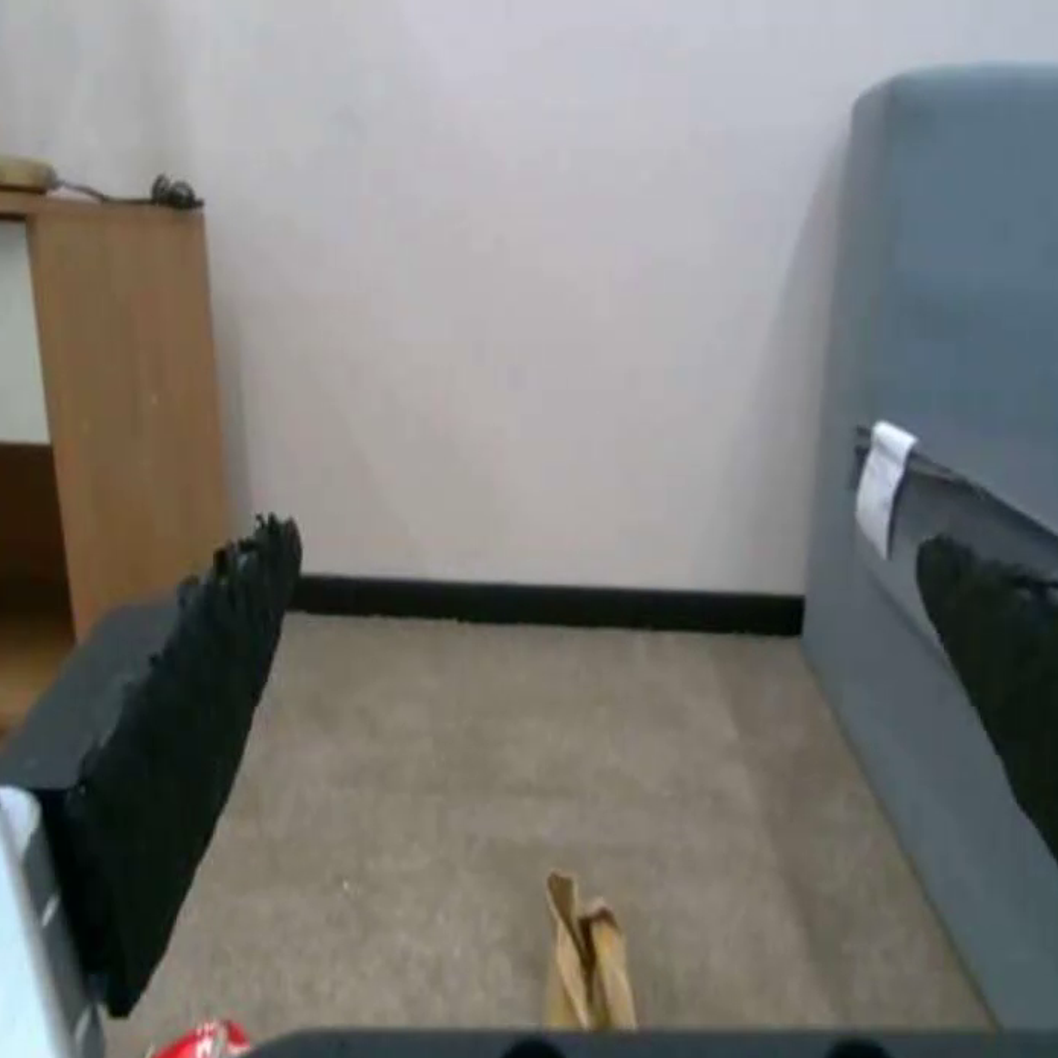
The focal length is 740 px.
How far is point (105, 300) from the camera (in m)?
0.735
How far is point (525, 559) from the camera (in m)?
1.113
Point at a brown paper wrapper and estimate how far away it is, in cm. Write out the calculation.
Position in the image: (589, 991)
Opposite edges: (551, 951), (624, 951)
Span in the image = 624 - 551 = 73 px
Actual span: about 5.3 cm
Depth = focal length * actual span / span in the image = 740 * 5.3 / 73 = 53.7 cm
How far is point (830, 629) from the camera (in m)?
0.957
